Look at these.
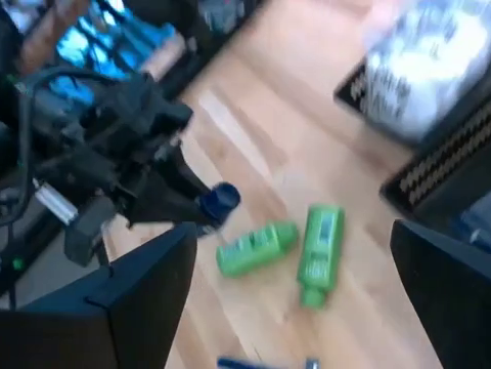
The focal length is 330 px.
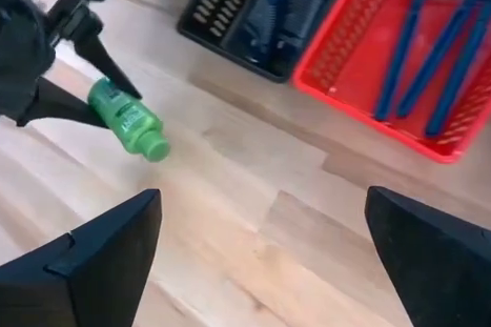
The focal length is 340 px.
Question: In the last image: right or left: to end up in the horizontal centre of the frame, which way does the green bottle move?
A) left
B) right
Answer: B

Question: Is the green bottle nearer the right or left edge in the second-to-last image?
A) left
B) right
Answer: B

